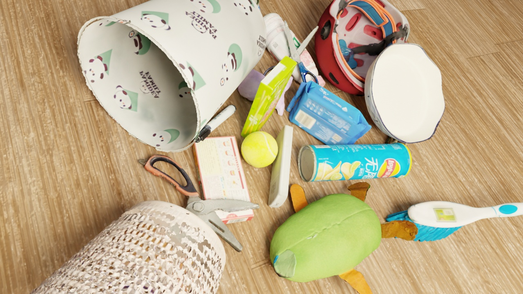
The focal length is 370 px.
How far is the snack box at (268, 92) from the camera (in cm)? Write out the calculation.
Edges: (285, 56), (244, 137)
Physical span across the view ≈ 16.2 cm
Apparent span = √((285 - 244)² + (137 - 56)²) = 91 px
Depth = focal length · physical span / apparent span = 370 · 16.2 / 91 = 65.9 cm
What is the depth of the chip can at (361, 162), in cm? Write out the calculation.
Edges: (297, 163), (411, 160)
Physical span across the view ≈ 21.8 cm
Apparent span = √((411 - 297)² + (163 - 160)²) = 114 px
Depth = focal length · physical span / apparent span = 370 · 21.8 / 114 = 70.8 cm
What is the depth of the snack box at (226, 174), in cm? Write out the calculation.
Edges: (212, 137), (232, 223)
Physical span across the view ≈ 15.2 cm
Apparent span = √((232 - 212)² + (223 - 137)²) = 88 px
Depth = focal length · physical span / apparent span = 370 · 15.2 / 88 = 63.9 cm
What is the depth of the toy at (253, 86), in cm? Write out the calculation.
Edges: (237, 89), (285, 106)
Physical span across the view ≈ 10.3 cm
Apparent span = √((285 - 237)² + (106 - 89)²) = 51 px
Depth = focal length · physical span / apparent span = 370 · 10.3 / 51 = 74.7 cm
